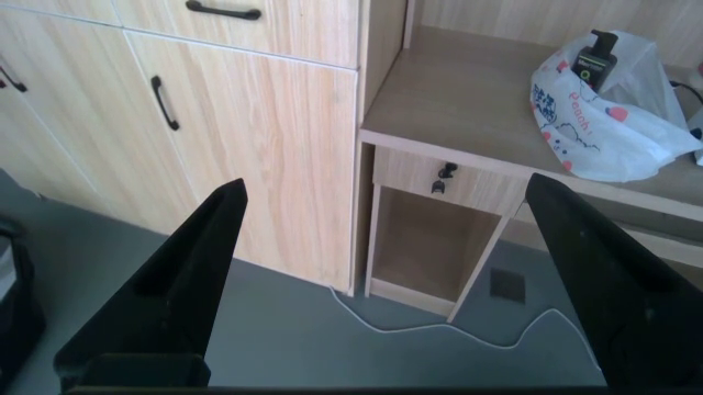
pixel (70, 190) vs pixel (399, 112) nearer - pixel (399, 112)
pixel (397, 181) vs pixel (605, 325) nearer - pixel (605, 325)
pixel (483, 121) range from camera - 64 centimetres
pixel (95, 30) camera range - 64 centimetres
